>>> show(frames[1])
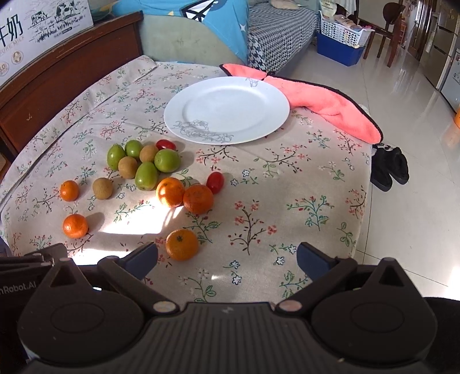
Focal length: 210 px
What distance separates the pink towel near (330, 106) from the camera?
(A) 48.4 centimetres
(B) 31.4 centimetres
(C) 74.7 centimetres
B
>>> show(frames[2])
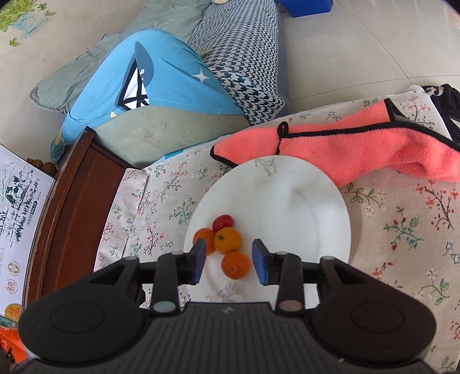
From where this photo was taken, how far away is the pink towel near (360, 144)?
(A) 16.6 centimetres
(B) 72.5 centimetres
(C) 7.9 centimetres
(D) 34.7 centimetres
A
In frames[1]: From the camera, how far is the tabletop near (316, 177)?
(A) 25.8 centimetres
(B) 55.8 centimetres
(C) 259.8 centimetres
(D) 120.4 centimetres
A
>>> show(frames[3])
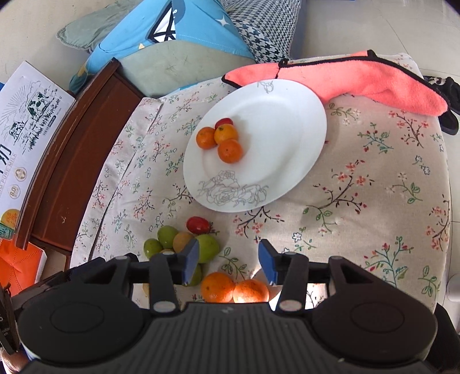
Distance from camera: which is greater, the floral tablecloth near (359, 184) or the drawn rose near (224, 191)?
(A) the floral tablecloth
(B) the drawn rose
B
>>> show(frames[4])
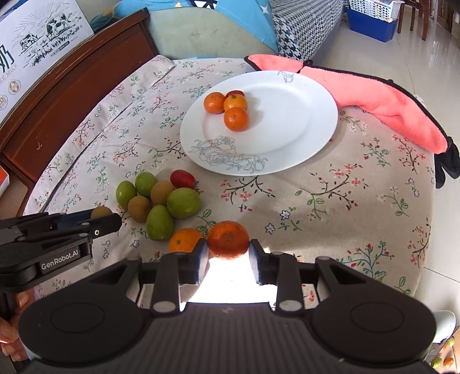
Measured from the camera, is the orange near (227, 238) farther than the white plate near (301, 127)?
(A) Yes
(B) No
B
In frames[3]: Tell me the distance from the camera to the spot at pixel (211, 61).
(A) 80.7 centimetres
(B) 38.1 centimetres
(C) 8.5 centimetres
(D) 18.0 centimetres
B
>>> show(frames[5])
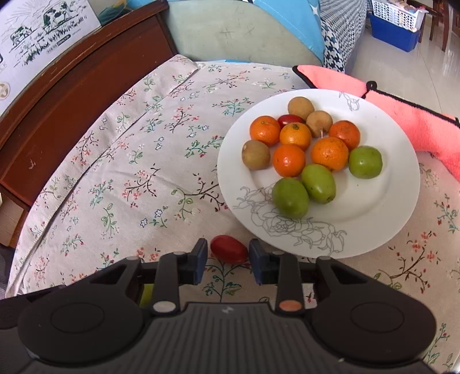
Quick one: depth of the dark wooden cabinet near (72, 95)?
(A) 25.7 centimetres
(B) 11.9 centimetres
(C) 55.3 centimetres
A
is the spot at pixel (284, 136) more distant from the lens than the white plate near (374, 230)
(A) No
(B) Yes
B
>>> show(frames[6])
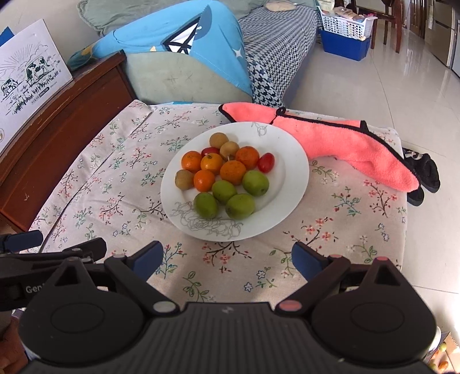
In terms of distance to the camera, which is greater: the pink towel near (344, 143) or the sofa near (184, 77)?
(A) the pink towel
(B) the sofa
B
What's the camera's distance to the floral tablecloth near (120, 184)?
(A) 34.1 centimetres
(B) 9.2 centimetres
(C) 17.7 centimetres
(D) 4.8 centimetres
A
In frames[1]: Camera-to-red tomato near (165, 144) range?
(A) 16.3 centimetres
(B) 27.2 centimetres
B
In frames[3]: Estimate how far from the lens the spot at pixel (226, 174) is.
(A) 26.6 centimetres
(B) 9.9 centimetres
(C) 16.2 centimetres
A
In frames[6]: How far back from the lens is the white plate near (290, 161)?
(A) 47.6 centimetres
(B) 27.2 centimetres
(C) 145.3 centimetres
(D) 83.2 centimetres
B
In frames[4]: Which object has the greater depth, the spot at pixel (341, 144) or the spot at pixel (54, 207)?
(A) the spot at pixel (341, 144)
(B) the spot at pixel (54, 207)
B
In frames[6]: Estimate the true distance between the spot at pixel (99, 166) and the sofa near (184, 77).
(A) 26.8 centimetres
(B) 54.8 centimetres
A
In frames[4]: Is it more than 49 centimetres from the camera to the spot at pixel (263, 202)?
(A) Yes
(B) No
B
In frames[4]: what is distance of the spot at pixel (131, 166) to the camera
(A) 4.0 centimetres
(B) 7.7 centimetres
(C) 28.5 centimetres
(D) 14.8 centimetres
C
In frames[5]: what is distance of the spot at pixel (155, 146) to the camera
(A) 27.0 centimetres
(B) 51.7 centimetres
A
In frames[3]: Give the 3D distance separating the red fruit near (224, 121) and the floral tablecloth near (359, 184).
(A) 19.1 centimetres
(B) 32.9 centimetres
A
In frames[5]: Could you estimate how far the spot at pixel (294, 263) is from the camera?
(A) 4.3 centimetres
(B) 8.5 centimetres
B
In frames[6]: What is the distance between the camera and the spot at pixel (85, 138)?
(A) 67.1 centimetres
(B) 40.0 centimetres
B
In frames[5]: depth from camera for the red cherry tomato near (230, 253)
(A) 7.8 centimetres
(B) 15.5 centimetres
B
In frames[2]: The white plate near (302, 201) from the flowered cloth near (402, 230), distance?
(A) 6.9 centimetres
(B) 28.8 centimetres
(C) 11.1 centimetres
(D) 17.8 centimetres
C
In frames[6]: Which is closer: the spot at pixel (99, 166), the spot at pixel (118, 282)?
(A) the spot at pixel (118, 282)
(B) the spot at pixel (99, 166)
A
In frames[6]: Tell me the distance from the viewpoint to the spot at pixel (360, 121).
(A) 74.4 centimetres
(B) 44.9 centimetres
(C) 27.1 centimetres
C
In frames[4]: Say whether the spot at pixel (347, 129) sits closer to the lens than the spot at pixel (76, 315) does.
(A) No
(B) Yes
A
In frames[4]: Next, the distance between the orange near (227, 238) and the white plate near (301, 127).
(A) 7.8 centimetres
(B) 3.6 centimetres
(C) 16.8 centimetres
C
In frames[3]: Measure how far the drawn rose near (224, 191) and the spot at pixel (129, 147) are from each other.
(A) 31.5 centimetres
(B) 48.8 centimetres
A
